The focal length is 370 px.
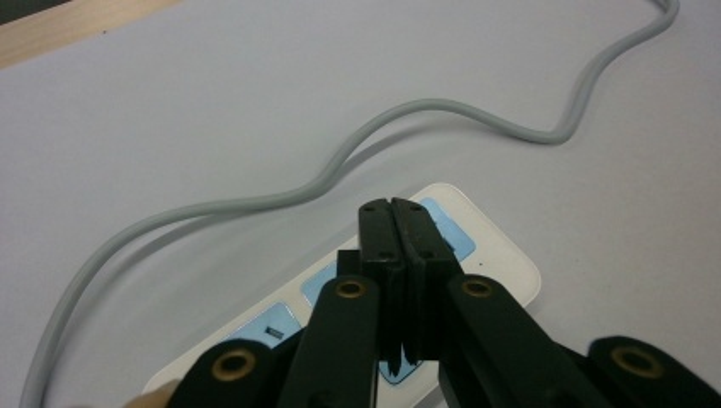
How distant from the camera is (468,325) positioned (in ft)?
0.201

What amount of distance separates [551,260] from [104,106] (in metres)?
0.301

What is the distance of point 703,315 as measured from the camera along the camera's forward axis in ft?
0.610

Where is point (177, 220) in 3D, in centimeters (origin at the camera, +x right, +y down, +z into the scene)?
(-10.1, 0.9, 20.2)

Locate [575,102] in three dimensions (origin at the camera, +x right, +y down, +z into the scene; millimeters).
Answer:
(146, -69, 249)

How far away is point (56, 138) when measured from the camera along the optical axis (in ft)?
0.781

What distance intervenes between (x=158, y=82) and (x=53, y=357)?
0.183m

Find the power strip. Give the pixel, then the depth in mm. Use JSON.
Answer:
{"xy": [502, 255], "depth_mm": 169}

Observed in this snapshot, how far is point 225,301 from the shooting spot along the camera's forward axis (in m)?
0.189

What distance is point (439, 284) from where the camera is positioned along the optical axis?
0.253ft

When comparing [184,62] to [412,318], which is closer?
[412,318]

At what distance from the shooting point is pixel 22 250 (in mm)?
202

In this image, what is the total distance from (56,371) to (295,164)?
0.156 meters

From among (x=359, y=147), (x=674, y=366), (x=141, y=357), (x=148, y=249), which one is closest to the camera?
(x=674, y=366)

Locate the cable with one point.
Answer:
[340, 160]

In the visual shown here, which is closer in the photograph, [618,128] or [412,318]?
[412,318]

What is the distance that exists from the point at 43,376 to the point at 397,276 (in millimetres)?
191

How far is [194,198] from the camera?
217 millimetres

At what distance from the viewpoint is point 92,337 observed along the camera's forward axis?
0.592 feet
